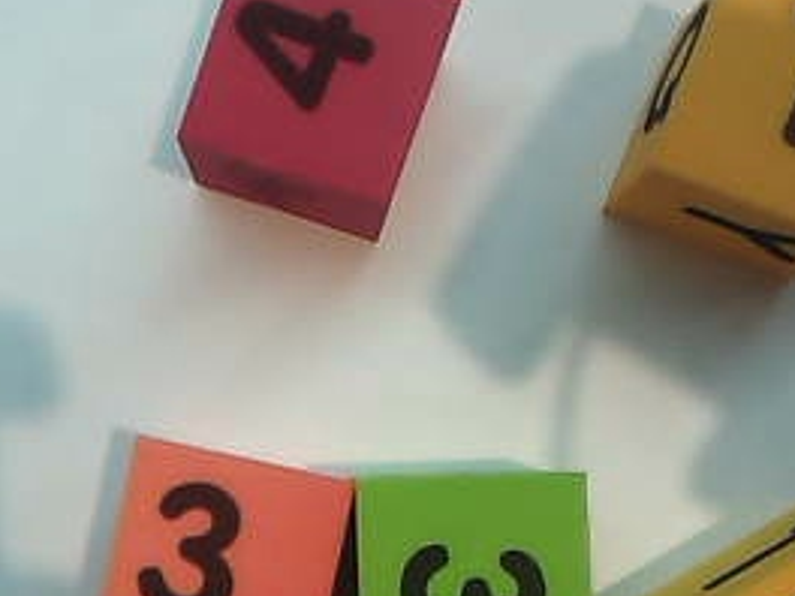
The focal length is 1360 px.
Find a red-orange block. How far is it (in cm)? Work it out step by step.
Location: (230, 540)
Edges: (116, 546), (331, 592)
Size in pixels = sqrt((331 - 116)^2 + (592 - 546)^2) = 220 px
True size: about 4.9 cm
Depth = focal length * true size / size in pixels = 1360 * 4.9 / 220 = 30.3 cm
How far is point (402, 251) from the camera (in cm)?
35.4
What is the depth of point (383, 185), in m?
0.304
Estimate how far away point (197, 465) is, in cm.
30.6
